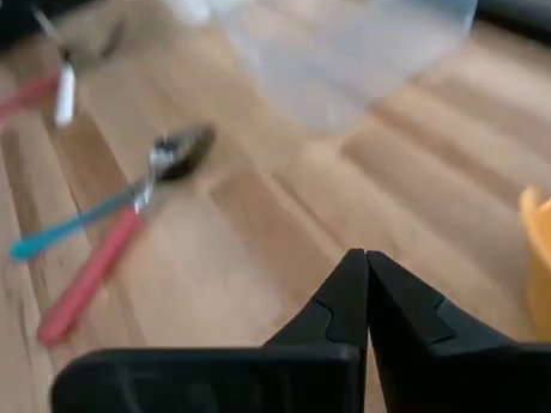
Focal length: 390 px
the teal handle at (26, 247) offset from gripper (L/R) = 242 mm left
the teal handle at (26, 247) forward distance from tips along the tool axis = 164 mm
